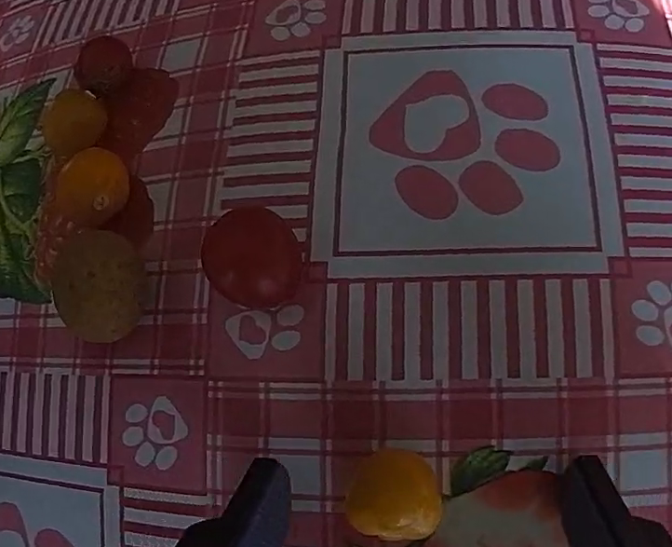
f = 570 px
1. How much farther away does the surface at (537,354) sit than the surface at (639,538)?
2 in more distance.
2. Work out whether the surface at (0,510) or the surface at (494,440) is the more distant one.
It's the surface at (0,510).
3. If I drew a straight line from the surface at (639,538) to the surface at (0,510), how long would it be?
Estimated: 7 in.
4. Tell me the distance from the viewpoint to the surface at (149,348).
Close to 6 in.
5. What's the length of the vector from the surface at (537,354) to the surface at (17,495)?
About 6 in.
